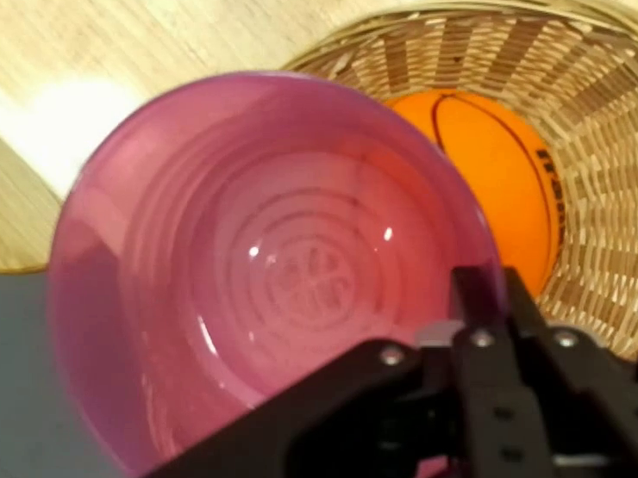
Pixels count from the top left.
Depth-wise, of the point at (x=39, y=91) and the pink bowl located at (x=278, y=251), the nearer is the pink bowl located at (x=278, y=251).
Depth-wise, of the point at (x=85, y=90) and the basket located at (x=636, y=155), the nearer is the basket located at (x=636, y=155).
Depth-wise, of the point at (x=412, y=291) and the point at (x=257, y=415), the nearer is the point at (x=257, y=415).
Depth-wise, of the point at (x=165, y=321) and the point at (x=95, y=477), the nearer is the point at (x=165, y=321).
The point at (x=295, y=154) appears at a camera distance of 182mm.
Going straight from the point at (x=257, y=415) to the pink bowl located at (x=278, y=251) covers 92mm.
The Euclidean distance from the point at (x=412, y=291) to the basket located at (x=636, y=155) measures 97mm.
